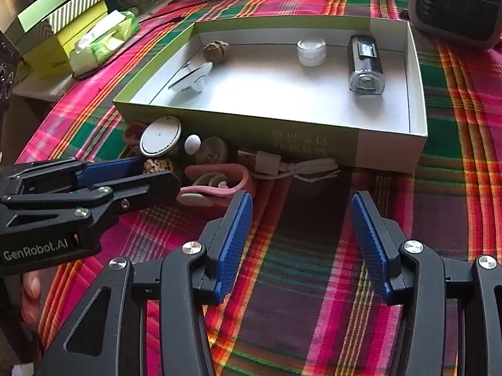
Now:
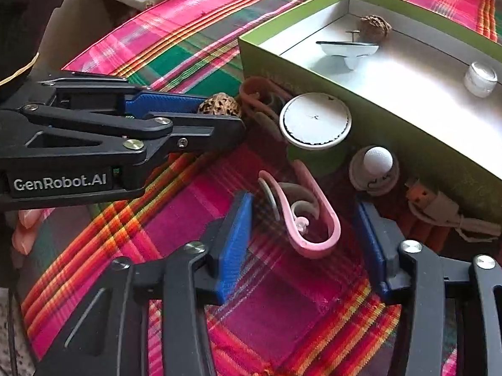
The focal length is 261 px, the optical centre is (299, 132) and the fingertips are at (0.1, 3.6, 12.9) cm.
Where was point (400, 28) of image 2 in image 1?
[242, 40]
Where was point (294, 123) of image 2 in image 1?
[147, 143]
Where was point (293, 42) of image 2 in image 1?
[158, 89]
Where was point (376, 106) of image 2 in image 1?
[206, 112]
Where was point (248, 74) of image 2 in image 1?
[129, 124]
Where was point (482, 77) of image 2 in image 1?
[308, 49]
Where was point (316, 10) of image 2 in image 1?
[169, 56]
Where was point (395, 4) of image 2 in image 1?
[230, 25]
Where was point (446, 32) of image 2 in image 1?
[280, 26]
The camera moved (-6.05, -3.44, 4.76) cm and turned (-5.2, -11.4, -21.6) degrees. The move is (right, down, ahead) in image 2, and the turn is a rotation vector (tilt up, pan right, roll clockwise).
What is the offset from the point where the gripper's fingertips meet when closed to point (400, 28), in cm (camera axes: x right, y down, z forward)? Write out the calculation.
Match in image 1: (242, 40)
Lens distortion: too large to triangulate
Estimated depth ≈ 22.1 cm
Right of the camera ≈ 9.7 cm
Down from the camera ≈ -9.9 cm
Offset = (right, down, depth) - fingertips = (9.7, -9.9, 22.1) - (0.1, 3.6, 12.9) = (9.6, -13.5, 9.2) cm
Between the fingers? no
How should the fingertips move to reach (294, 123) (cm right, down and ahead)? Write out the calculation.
Match in image 1: (147, 143)
Lens distortion: too large to triangulate
Estimated depth ≈ 12.0 cm
Right of the camera = (x - centre x) × depth / focal length = (294 - 299) × 12.0 / 261 = -0.2 cm
Down from the camera = (y - centre y) × depth / focal length = (123 - 132) × 12.0 / 261 = -0.4 cm
Offset = (right, down, depth) - fingertips = (-0.2, -0.4, 12.0) - (0.1, 3.6, 12.9) = (-0.3, -4.0, -0.9) cm
Between the fingers? no
